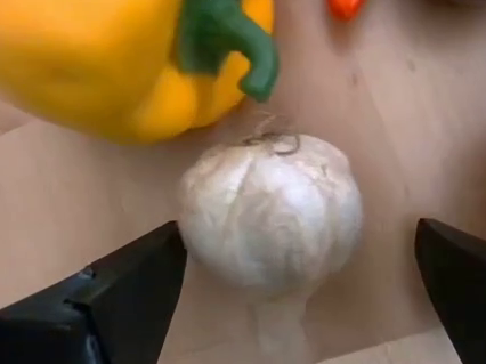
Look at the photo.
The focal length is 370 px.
Input: If the yellow pepper @ (82, 43) were pushed to the left in the image, would it end up nearer the photo's centre?
Output: No.
Input: From the viewpoint of someone looking back toward the camera, is the pale garlic bulb @ (270, 212) right of the yellow pepper @ (82, 43)?
Output: No.
